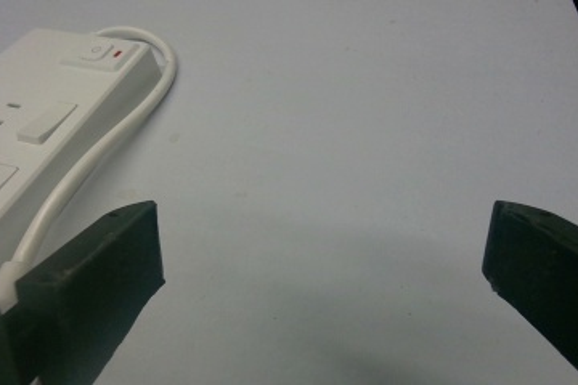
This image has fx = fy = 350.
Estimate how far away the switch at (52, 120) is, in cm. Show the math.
Physical size ≈ 3.0 cm
Edge pixels: (24, 141), (73, 105)
Apparent size = sqrt((73 - 24)^2 + (141 - 105)^2) = 61 px
Distance = focal length * physical size / apparent size = 350 * 3.0 / 61 = 17.2 cm
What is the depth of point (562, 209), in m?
0.168
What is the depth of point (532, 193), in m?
0.173
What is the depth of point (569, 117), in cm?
20.3
